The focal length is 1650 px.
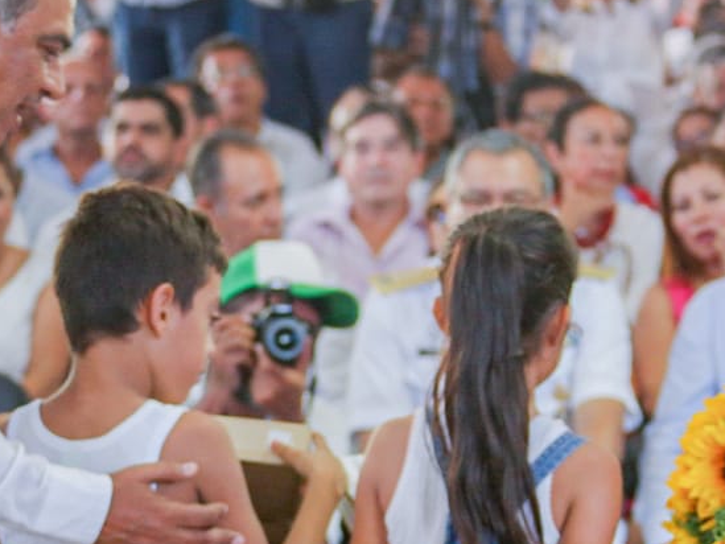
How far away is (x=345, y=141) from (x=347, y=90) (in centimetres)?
129

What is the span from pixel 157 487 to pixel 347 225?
111 inches

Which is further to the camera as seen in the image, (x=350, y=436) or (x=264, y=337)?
(x=350, y=436)

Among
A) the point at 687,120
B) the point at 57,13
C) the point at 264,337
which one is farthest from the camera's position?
the point at 687,120

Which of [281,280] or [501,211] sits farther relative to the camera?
[281,280]

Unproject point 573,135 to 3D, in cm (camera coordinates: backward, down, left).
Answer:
(-523, -43, -67)

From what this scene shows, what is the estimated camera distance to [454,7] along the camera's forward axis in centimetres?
681

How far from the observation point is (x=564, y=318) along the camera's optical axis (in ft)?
7.99

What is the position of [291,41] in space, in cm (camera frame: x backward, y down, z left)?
(-694, -96, 30)

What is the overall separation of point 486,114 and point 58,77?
467cm

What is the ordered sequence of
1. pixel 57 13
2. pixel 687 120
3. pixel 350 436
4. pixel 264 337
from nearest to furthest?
pixel 57 13 < pixel 264 337 < pixel 350 436 < pixel 687 120

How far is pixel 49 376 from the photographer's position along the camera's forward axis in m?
4.18

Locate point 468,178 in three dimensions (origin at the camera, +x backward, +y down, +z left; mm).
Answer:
(-3984, -223, -254)

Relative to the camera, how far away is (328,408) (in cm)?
388

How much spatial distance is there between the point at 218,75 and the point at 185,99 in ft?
1.09

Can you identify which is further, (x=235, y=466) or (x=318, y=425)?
(x=318, y=425)

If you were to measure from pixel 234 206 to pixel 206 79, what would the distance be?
6.45 ft

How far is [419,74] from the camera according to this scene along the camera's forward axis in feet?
20.9

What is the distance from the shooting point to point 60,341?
417 centimetres

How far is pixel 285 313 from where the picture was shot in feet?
10.6

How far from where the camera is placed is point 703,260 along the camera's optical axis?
453cm

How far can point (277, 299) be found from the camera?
3.33m

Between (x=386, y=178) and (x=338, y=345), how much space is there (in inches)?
33.1
